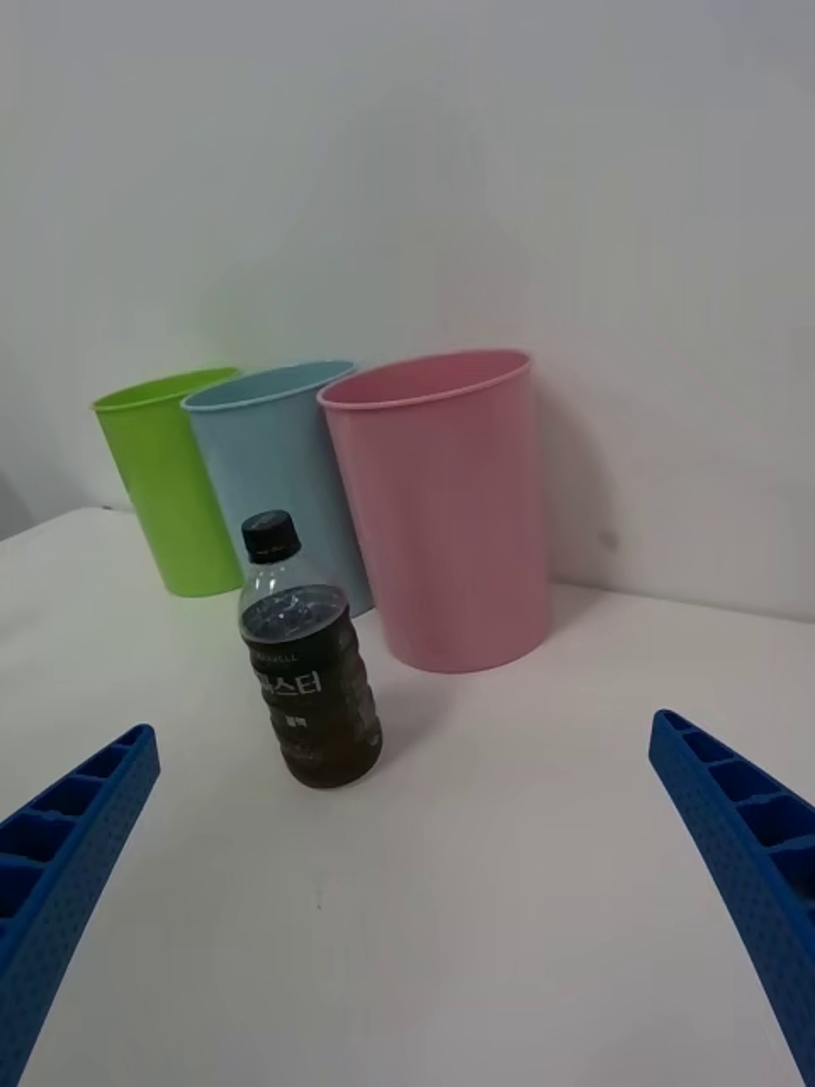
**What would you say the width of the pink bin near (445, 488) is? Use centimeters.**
approx. 14.3cm

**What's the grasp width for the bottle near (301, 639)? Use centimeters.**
approx. 6.5cm

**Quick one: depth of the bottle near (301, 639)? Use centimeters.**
approx. 38.7cm

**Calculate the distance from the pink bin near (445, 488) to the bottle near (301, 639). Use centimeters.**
approx. 15.2cm

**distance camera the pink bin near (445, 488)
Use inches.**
approx. 18.4in

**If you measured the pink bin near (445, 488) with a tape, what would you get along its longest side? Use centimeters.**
approx. 26.7cm

